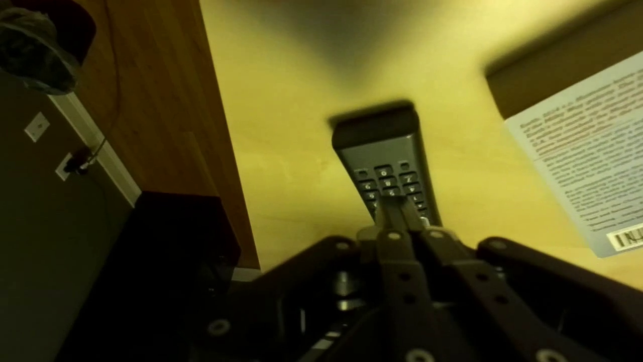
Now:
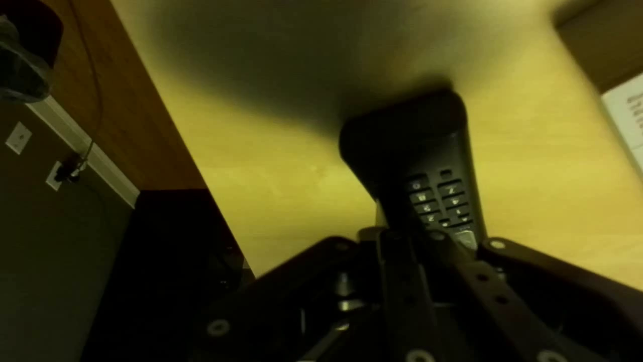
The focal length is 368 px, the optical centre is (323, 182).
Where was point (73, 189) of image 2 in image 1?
[80, 182]
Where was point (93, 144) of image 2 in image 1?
[105, 141]
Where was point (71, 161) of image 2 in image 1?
[82, 154]
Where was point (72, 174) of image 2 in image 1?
[81, 166]
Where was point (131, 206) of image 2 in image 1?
[132, 205]
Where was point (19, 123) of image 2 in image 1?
[39, 113]
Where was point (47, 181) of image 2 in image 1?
[56, 170]
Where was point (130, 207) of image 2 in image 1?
[130, 206]
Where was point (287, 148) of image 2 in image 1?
[301, 142]
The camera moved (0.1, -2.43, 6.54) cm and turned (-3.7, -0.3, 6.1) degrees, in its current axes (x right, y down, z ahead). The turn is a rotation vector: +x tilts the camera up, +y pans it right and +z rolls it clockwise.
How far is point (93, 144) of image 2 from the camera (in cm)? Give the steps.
Same point in image 1: (105, 141)
Lens distortion: small
Corrected for the turn = (105, 141) rotated by (3.7, 0.3, -6.1) degrees = (102, 140)
Disparity in x = 102 - 93 = 9 px, too small to triangulate
Depth by eye: about 178.0 cm
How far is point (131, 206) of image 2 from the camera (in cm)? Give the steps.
Same point in image 1: (132, 205)
Lens distortion: small
Corrected for the turn = (132, 205) rotated by (3.7, 0.3, -6.1) degrees = (137, 201)
Disparity in x = 137 - 131 = 6 px, too small to triangulate
Depth by eye: about 214.6 cm
